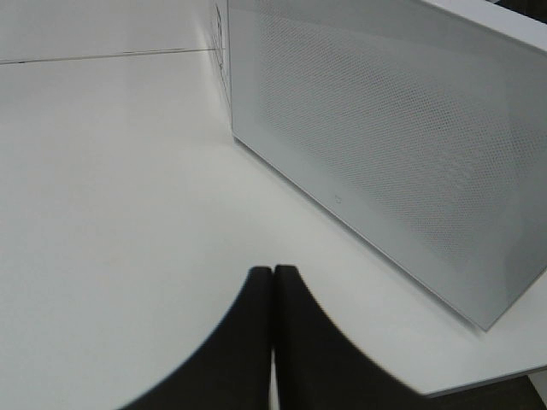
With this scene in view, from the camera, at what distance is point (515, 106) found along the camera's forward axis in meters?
0.237

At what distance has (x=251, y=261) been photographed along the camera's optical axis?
15.72 inches

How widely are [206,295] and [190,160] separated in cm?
16.9

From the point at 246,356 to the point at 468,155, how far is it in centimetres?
24.5

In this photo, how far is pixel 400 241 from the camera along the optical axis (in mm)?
376

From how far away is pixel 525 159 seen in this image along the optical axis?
0.814 feet

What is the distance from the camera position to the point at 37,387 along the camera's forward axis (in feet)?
1.053

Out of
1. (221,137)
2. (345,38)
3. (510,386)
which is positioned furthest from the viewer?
(221,137)

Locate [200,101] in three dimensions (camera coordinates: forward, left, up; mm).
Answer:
(548, 93, 111)

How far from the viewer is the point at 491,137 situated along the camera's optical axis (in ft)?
0.845

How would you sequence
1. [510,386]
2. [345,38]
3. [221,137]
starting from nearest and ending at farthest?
[345,38], [510,386], [221,137]

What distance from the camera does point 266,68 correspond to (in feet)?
1.291

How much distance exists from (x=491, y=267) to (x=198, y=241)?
25.2cm

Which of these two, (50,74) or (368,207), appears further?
(50,74)

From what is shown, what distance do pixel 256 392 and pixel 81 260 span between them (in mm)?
374

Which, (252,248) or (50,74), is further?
(50,74)

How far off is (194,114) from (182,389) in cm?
49.2

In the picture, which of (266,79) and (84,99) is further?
(84,99)

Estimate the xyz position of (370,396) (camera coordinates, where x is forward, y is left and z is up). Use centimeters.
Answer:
(6.1, -1.4, -3.0)

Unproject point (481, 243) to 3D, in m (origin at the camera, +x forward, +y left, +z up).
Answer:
(0.302, -0.149, -0.041)

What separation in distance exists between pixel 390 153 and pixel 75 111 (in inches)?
15.53

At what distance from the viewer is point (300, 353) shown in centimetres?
7.5

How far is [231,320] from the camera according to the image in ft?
0.284
